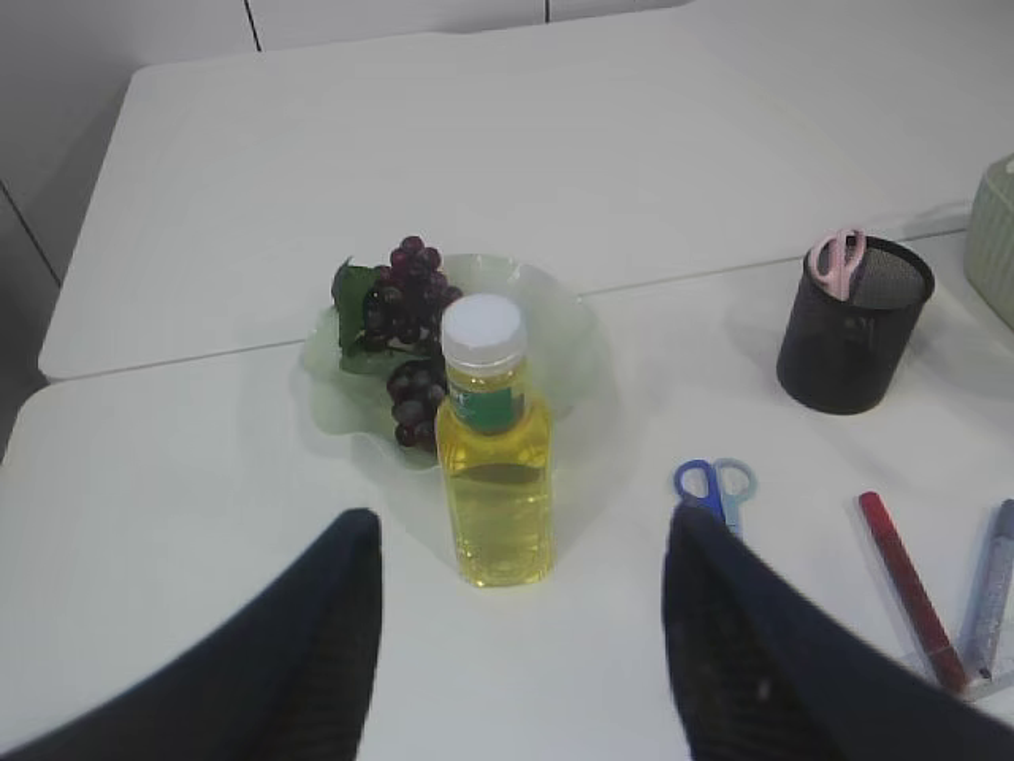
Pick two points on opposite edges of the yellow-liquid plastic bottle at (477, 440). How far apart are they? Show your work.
Physical size ≈ 5.8 cm
Endpoints: (438, 441), (550, 439)
Size in pixels = √((550 − 438)² + (441 − 439)²) = 112 px
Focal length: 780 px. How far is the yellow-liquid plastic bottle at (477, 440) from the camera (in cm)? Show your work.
Distance from the camera = focal length × physical size / size in pixels = 780 × 5.8 / 112 = 40.4 cm
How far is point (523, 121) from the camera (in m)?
0.89
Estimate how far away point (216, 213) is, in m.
0.79
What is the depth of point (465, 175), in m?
0.82
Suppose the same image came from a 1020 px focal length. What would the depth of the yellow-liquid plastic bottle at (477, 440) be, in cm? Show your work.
Distance from the camera = focal length × physical size / size in pixels = 1020 × 5.8 / 112 = 52.8 cm
